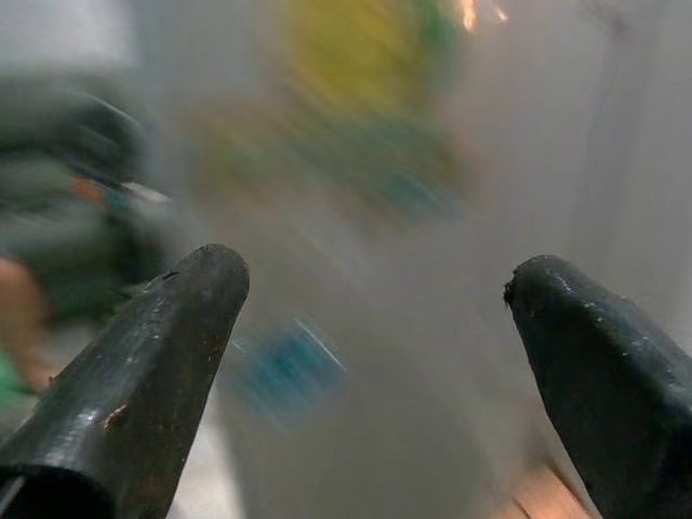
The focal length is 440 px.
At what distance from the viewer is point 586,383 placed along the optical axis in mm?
72

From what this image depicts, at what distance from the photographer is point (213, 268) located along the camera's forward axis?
3.63 inches

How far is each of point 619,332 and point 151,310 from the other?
7.5 centimetres

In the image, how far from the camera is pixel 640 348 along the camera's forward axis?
0.06 metres

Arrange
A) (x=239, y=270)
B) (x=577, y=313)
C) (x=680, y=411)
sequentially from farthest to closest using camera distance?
(x=239, y=270)
(x=577, y=313)
(x=680, y=411)

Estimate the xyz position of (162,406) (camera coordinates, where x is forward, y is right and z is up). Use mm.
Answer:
(63, -27, -22)

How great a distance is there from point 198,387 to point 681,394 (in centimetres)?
7.2

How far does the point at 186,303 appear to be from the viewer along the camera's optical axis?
2.95 inches

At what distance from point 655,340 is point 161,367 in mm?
73

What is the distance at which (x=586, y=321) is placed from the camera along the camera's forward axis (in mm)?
74

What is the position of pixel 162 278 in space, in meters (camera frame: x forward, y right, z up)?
(0.087, -0.037, -0.004)

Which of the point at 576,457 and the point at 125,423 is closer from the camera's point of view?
the point at 125,423

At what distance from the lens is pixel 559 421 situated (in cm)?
8.1

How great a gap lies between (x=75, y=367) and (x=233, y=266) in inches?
1.66

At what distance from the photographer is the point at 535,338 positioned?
0.295 feet

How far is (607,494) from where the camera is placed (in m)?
0.07

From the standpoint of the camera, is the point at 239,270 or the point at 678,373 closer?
the point at 678,373

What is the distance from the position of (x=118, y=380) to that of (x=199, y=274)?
31 millimetres

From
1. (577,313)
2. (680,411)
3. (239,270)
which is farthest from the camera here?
(239,270)

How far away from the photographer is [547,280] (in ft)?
0.29

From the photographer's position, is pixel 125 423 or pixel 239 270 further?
pixel 239 270

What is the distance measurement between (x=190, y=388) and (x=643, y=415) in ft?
0.22

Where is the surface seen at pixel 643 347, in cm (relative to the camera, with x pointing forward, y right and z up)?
(6.4, 4.5, -1.4)
